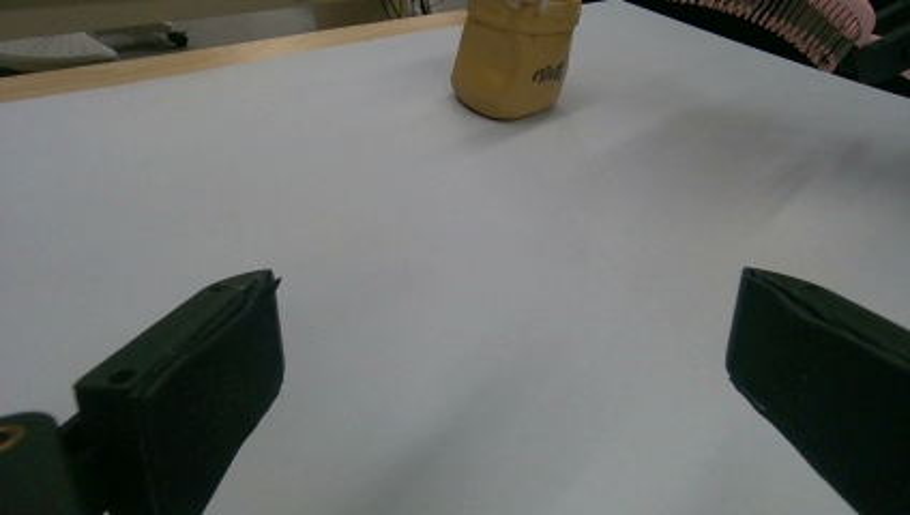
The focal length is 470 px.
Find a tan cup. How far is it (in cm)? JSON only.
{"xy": [516, 39], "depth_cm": 29.4}
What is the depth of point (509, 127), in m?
0.33
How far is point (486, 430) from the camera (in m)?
0.16
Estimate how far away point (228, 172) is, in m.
0.26
